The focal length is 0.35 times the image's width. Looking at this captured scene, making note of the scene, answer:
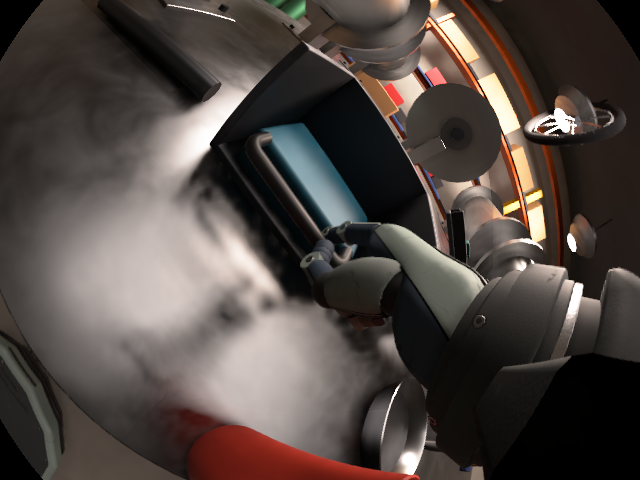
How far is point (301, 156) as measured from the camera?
0.203 m

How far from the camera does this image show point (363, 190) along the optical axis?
300 mm

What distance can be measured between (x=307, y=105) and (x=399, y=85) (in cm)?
355.9

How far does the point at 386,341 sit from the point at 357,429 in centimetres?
14.7

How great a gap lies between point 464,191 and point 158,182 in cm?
205.1

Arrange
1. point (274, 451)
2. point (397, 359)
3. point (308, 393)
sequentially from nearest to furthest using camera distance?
point (274, 451) → point (308, 393) → point (397, 359)

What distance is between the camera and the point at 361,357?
246 millimetres

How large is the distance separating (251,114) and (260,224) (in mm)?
103

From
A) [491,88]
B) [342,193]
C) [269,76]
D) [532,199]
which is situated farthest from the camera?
[532,199]

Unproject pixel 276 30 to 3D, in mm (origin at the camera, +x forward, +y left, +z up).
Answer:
(525, 155, 748)

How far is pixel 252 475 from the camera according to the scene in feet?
0.178

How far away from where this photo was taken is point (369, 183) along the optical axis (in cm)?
29.1

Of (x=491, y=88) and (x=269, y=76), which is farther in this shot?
(x=491, y=88)

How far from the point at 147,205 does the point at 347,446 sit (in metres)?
0.300

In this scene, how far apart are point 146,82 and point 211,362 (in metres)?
0.266

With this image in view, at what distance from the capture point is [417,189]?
27.0 cm

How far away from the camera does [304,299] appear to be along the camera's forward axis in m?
0.212

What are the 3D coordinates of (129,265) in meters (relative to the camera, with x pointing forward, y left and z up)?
(0.102, 0.119, -0.016)

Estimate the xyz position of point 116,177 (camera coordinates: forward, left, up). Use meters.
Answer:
(0.105, 0.145, 0.045)

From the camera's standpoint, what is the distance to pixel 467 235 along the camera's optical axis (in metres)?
1.436

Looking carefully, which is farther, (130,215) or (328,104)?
(328,104)

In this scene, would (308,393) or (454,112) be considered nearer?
(308,393)

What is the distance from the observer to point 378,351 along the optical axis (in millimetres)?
280
